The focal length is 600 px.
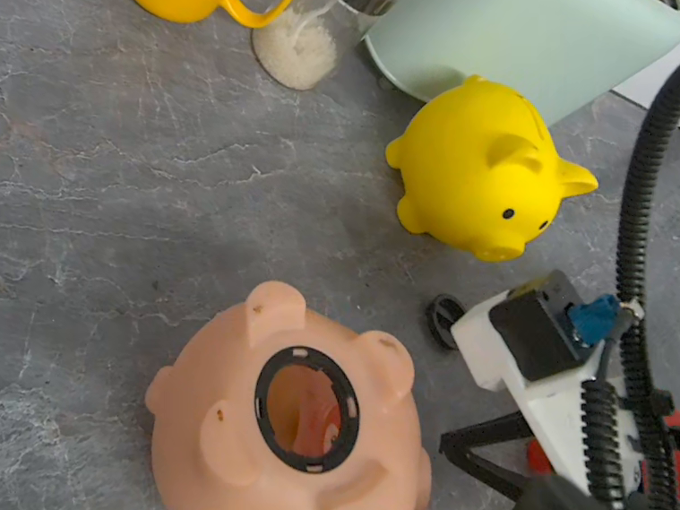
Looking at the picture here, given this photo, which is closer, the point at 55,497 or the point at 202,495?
the point at 202,495

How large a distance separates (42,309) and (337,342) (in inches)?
5.60

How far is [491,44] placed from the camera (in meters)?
0.46

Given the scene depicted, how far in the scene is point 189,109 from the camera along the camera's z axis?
373 millimetres

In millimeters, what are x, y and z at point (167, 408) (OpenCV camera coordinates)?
(-73, 59, 255)

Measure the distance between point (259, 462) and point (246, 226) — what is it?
0.17 m

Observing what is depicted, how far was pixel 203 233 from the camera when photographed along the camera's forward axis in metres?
0.35

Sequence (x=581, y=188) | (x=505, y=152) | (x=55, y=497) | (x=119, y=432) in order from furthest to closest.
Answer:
(x=581, y=188) > (x=505, y=152) > (x=119, y=432) > (x=55, y=497)

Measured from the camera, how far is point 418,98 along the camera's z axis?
1.637 feet

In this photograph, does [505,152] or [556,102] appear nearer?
[505,152]

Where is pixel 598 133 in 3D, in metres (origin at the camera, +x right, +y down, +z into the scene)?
(0.288, -0.135, 0.731)

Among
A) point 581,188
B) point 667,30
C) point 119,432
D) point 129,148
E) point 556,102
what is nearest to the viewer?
point 119,432

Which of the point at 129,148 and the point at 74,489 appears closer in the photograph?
the point at 74,489

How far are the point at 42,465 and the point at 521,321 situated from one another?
0.21m

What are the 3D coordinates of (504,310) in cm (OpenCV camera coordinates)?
(6.5, 1.9, 26.7)

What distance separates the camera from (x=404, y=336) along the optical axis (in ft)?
1.40

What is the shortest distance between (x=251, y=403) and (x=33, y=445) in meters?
0.11

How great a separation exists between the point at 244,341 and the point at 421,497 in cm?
9.8

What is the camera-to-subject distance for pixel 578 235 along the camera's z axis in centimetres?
61.7

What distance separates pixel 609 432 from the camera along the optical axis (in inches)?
9.89

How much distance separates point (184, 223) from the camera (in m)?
0.34

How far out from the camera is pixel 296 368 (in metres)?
0.26

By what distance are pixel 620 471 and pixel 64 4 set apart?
0.36m
